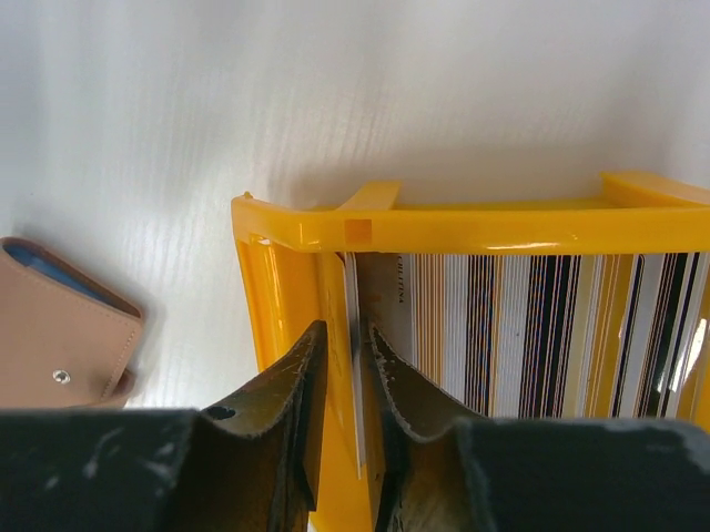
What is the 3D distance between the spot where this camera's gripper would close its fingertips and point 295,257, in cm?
3.0

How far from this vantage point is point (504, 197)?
17.6cm

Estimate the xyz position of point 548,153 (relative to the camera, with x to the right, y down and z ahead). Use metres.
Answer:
(0.075, -0.045, 0.168)

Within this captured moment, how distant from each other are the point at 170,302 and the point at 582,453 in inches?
8.39

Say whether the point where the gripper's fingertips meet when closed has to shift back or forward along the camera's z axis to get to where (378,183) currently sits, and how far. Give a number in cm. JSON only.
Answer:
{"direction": "forward", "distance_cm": 3.1}

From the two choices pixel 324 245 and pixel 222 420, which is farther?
pixel 324 245

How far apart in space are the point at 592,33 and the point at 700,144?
0.190 feet

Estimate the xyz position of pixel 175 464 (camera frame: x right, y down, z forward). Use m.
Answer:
(-0.013, 0.014, 0.031)

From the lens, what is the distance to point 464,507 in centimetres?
3.4

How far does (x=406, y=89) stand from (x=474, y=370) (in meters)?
0.12

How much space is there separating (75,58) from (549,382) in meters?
0.25

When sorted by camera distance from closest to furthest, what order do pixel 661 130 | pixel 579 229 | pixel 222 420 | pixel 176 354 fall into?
pixel 222 420, pixel 579 229, pixel 661 130, pixel 176 354

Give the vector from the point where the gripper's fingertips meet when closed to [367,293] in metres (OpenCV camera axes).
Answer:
(0.009, -0.010, 0.038)

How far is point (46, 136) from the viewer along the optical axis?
19.6 centimetres

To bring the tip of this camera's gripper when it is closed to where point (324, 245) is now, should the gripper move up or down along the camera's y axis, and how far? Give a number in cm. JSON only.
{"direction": "up", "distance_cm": 2.6}

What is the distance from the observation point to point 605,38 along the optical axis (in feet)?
0.50

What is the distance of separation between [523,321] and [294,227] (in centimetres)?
11.6

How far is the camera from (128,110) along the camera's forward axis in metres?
0.19

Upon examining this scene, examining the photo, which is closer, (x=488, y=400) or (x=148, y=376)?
(x=488, y=400)

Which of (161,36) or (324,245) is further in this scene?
(161,36)

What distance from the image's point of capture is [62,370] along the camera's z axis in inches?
8.68

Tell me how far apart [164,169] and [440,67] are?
125 millimetres

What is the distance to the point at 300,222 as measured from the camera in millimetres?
112

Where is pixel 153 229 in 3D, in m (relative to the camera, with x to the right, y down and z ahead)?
(-0.095, -0.019, 0.203)

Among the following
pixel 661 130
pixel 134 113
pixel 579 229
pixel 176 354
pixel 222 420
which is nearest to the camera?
pixel 222 420

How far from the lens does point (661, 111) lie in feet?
0.52

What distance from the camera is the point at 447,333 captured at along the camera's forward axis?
189 mm
